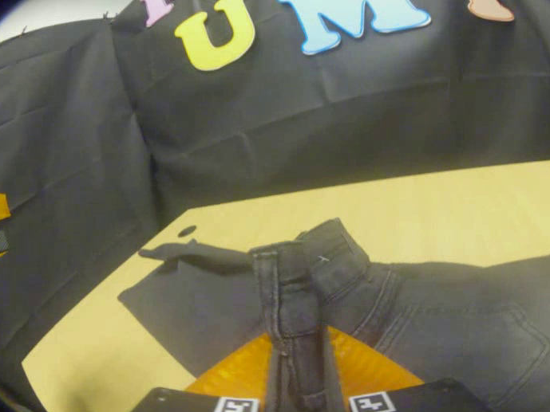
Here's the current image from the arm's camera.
Q1. From where the camera stands, is point column 183, row 48 or the wooden table @ column 464, row 194 closer?
[A] point column 183, row 48
[B] the wooden table @ column 464, row 194
A1. [B]

Q2. which one closer to camera, point column 156, row 186 or point column 112, row 139?
[A] point column 156, row 186
[B] point column 112, row 139
A2. [B]

Q3. Out of point column 364, row 31 and point column 315, row 116, which one is the farther away?
[A] point column 315, row 116
[B] point column 364, row 31
A3. [A]

Q4. Need depth of point column 306, row 209 from the camera.
[A] 91 cm
[B] 32 cm
[C] 19 cm
[D] 54 cm
A4. [D]

Q5. depth from camera for point column 181, row 393
[A] 6 cm
[B] 10 cm
A5. [A]

Q6. I'd like to know the distance between point column 112, row 139 and the wooden table @ column 464, row 194.
[A] 75 cm
[B] 123 cm
A6. [B]

